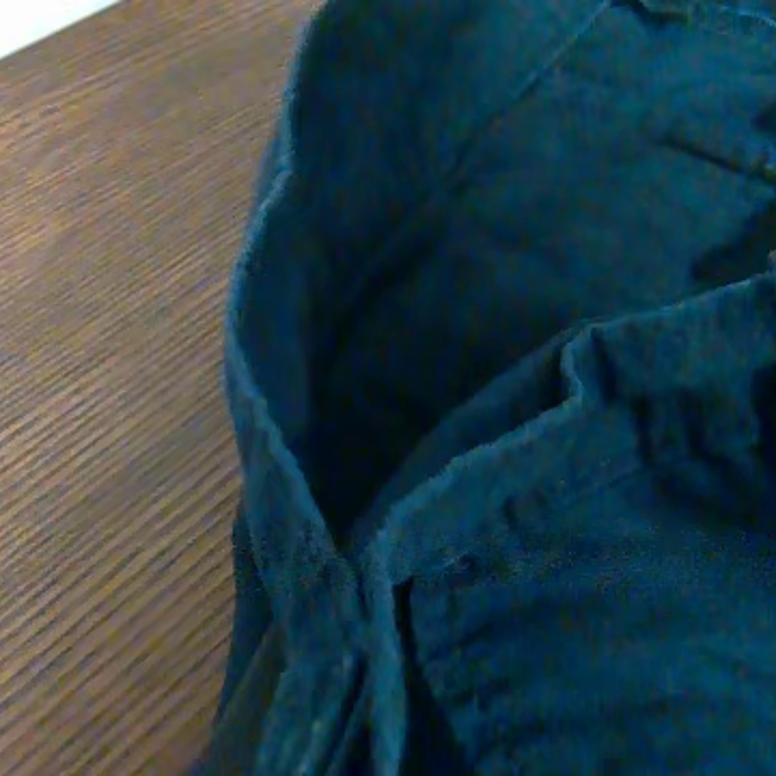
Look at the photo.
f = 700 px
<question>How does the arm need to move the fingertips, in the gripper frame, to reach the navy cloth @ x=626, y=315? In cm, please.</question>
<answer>right 5.9, up 2.4, forward 6.3</answer>
